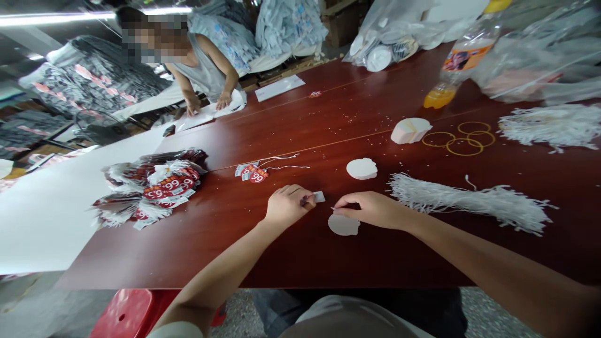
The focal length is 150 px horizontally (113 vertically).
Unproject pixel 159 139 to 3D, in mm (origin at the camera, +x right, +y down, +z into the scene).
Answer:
(-1045, -334, 1122)

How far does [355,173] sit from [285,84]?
3.014 ft

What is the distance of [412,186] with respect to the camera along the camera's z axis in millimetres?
332

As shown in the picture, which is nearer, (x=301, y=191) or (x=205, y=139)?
(x=301, y=191)

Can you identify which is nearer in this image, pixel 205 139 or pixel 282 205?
pixel 282 205

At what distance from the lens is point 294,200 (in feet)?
1.015

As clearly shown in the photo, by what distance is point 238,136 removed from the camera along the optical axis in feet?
2.392

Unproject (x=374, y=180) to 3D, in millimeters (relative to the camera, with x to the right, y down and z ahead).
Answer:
(201, 27, 377)

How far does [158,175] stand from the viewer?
57.0cm

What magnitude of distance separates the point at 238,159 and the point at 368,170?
1.620 ft

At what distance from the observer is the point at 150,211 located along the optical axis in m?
0.573

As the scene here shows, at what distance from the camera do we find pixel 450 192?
0.302m

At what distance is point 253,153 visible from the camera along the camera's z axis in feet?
1.986

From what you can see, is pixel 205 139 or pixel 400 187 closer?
pixel 400 187

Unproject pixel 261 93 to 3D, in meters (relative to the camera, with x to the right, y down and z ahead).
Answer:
(-0.231, -0.687, 0.962)

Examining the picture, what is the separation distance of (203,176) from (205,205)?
7.43 inches

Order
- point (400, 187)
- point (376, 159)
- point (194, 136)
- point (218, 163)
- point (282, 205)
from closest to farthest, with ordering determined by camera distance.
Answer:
point (282, 205), point (400, 187), point (376, 159), point (218, 163), point (194, 136)

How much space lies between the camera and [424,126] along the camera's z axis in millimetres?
360

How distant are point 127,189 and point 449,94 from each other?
1.184 metres

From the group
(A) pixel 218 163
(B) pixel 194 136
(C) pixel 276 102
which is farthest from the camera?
(B) pixel 194 136

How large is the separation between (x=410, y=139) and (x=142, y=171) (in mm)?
971

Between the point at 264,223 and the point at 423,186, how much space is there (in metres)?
0.365

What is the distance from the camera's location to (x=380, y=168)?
1.282 feet
